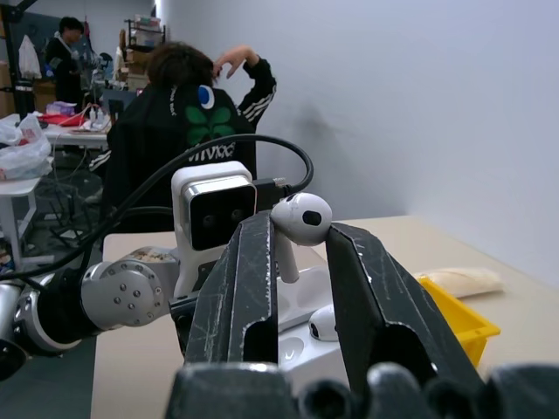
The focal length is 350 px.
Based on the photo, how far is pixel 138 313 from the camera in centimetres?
27.4

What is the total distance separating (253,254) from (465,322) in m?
0.431

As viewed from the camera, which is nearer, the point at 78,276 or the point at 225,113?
the point at 78,276

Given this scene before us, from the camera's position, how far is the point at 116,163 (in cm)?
90.0

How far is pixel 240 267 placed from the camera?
0.228 ft

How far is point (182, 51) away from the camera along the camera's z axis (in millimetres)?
951

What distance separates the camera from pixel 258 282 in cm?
6.6

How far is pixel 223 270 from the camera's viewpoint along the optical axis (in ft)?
0.229

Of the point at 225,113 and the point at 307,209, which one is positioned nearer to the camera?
the point at 307,209

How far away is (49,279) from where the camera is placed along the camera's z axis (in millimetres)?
292

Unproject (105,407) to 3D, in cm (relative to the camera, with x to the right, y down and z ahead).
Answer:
(-16.4, 19.3, 33.0)

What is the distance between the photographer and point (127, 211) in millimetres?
280

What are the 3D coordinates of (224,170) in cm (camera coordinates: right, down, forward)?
(-3.0, -2.2, 20.6)

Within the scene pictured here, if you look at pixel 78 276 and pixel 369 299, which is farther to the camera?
pixel 78 276

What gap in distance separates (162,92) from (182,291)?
854 mm

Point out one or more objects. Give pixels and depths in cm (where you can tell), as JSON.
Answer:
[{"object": "seated person", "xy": [188, 114], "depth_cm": 95.0}, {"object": "earbud", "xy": [323, 324]}]

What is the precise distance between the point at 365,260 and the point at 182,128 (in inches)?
36.77

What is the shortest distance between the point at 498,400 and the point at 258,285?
0.040m
